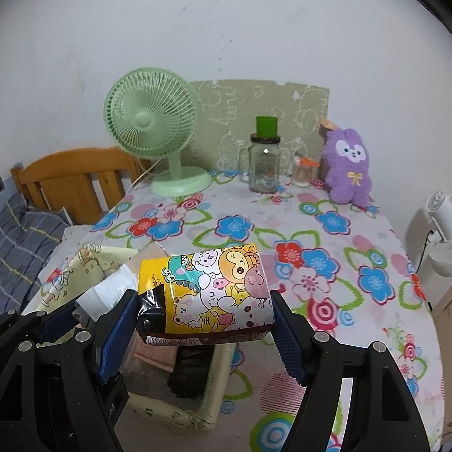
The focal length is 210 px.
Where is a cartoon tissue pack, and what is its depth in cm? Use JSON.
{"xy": [215, 289], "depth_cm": 10.8}
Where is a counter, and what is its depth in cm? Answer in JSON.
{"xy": [326, 223], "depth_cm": 40.3}
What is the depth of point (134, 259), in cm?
16.9
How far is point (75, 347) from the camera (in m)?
0.07
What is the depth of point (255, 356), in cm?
21.9
